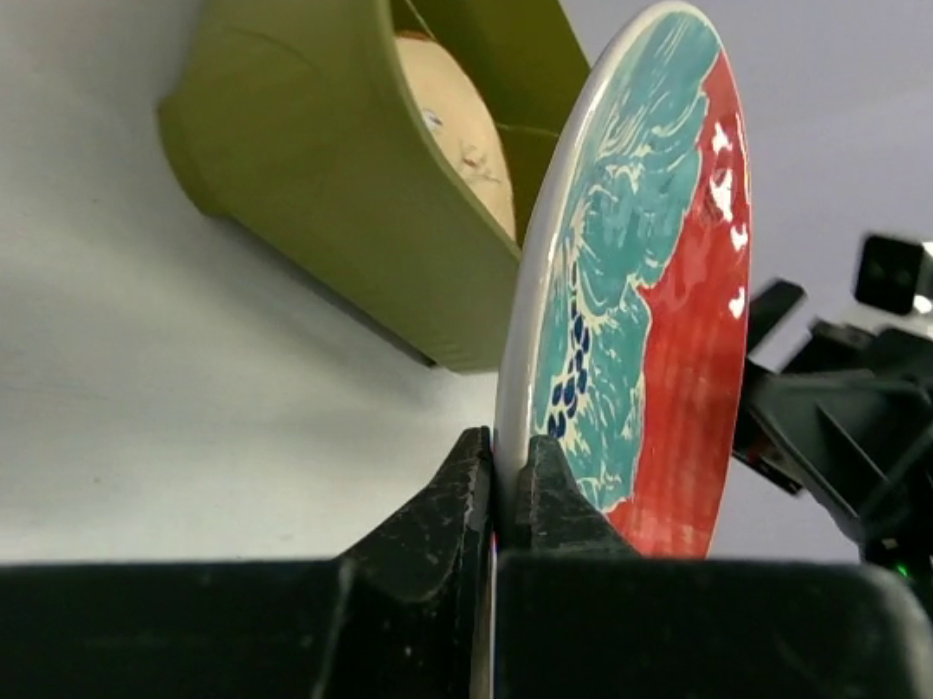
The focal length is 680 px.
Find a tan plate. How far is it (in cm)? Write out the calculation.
Pixel: (454, 132)
Opposite edges: (416, 36), (515, 235)
Span in pixels = √((515 − 416)² + (235 − 36)²) = 222 px
Real span ≈ 16.6 cm
Depth = focal length × real span / span in pixels = 680 × 16.6 / 222 = 50.8 cm
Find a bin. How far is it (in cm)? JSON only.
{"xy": [329, 141], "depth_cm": 32.9}
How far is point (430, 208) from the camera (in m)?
0.35
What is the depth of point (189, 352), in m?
0.37
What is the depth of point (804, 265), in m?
0.90
